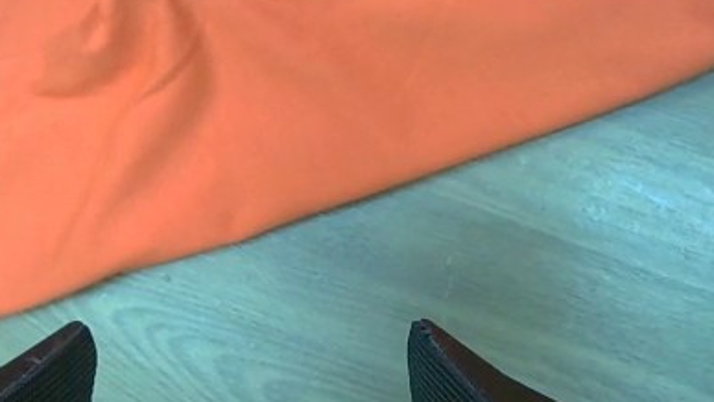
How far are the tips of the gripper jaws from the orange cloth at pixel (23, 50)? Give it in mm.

204

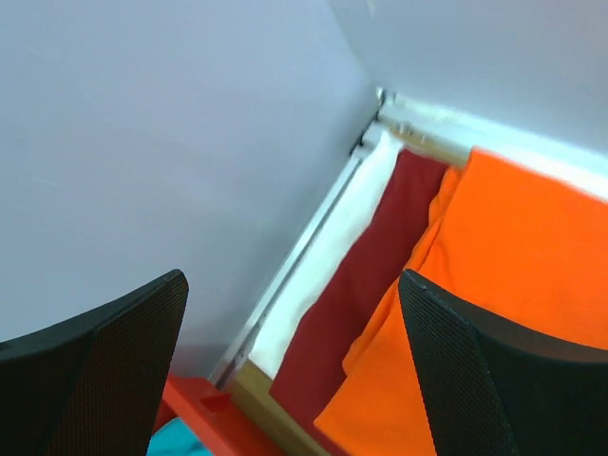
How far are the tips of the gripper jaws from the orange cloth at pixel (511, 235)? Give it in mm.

151

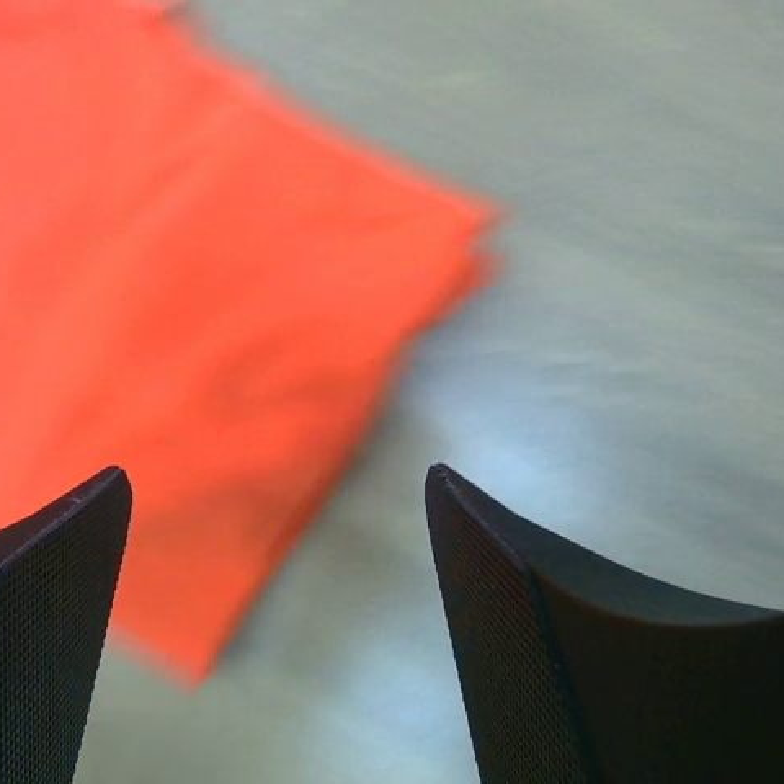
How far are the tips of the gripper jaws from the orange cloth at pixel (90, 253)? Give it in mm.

170

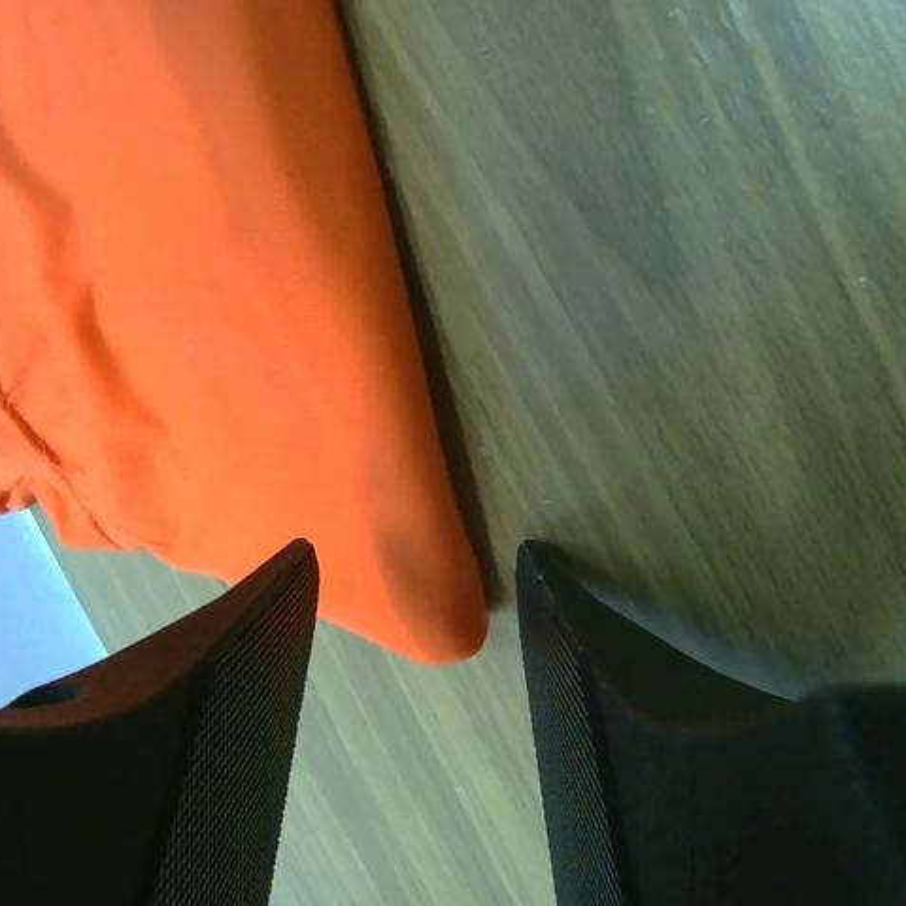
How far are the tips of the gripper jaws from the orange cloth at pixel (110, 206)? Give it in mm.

119

